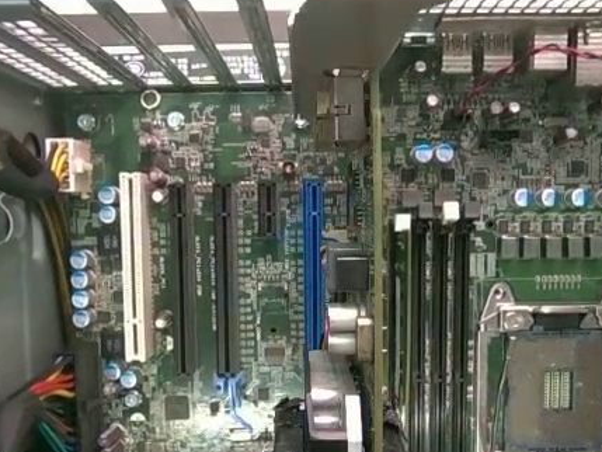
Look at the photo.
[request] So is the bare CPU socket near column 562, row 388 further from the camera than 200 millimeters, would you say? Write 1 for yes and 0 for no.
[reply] 1
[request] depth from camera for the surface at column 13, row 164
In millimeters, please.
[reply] The estimated depth of the surface at column 13, row 164 from the camera is 202 millimeters.
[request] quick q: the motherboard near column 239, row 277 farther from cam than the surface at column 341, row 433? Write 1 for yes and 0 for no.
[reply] 1
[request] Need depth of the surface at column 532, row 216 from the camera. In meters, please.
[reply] Measured from the camera, the surface at column 532, row 216 is 0.258 meters away.
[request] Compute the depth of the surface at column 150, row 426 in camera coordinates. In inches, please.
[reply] In this image, the depth of the surface at column 150, row 426 is roughly 10.3 inches.
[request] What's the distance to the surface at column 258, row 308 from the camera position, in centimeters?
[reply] The range from the camera to the surface at column 258, row 308 is 26.1 centimeters.
